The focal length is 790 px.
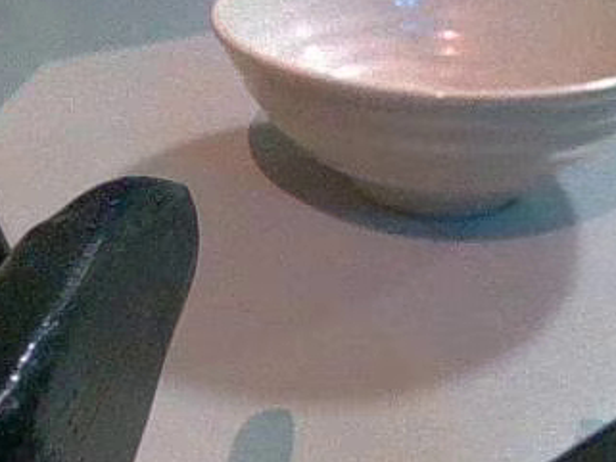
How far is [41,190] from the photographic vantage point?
0.994ft

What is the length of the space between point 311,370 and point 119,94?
21.5 centimetres

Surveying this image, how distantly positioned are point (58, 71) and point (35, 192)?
0.424ft

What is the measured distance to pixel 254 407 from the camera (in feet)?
0.668

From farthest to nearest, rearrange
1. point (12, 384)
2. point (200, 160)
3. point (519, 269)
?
point (200, 160)
point (519, 269)
point (12, 384)

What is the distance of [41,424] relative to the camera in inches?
2.55

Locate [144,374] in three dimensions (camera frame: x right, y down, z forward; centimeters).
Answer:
(-1.7, 1.5, 8.9)

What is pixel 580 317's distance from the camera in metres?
0.226

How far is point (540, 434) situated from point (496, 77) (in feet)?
0.553

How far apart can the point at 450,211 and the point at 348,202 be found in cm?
3.8

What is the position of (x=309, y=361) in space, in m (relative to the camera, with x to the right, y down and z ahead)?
(0.001, 0.035, 0.217)

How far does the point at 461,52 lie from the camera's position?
32.1 centimetres

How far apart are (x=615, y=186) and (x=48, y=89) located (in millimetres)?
270

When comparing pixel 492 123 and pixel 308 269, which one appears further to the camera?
pixel 308 269

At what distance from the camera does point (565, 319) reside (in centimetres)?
22.5

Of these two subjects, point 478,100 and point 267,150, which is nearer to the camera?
point 478,100

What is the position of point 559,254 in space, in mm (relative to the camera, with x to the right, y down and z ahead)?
(82, 8, 252)

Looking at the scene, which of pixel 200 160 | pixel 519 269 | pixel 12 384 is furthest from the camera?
pixel 200 160

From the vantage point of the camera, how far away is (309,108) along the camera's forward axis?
0.219m

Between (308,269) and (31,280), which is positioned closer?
(31,280)

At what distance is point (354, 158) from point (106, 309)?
0.163 m

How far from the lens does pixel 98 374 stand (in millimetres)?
75

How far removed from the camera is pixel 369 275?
0.248 metres
